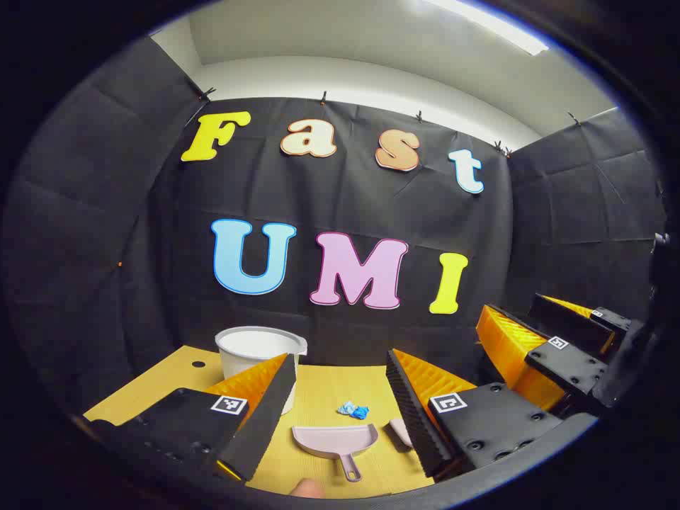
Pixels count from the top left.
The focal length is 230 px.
Prompt: How far into the scene is point 253,360, counting from the camera? Tell me briefly.
Response: Point 253,360 sits about 43.6 cm away.

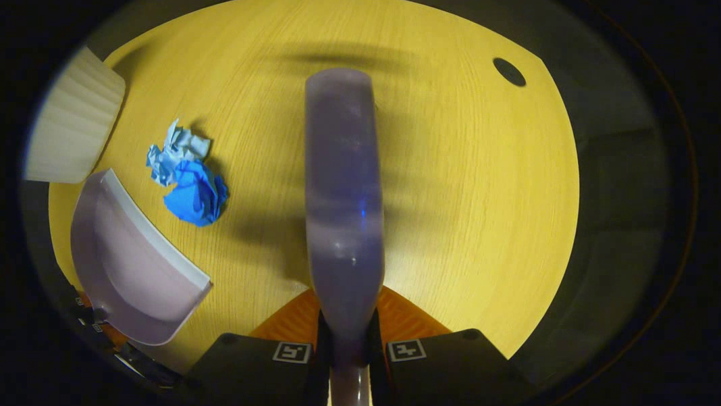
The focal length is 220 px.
Prompt: How far into the scene is the wads @ 188,180, counting from the camera? Tell me briefly.
Response: The wads @ 188,180 sits about 11.6 cm away.

